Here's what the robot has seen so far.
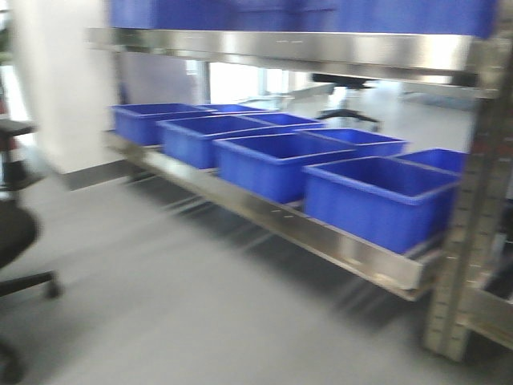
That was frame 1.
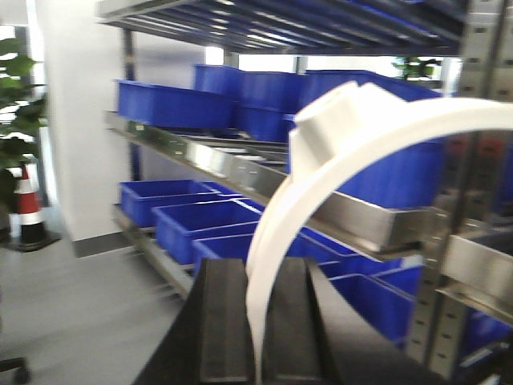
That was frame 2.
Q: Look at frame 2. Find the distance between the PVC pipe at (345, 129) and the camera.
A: Roughly 0.09 m.
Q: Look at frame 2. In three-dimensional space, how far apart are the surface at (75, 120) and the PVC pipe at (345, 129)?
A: Roughly 2.41 m.
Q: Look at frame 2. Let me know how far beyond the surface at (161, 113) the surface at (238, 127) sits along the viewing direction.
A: Roughly 0.28 m.
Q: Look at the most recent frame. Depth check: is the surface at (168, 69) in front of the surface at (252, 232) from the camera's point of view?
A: No.
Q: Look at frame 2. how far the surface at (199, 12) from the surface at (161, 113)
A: Roughly 0.46 m.
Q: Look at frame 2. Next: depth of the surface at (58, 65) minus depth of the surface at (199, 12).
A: Roughly 0.63 m.
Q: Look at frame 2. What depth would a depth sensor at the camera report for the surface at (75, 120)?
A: Roughly 2.24 m.
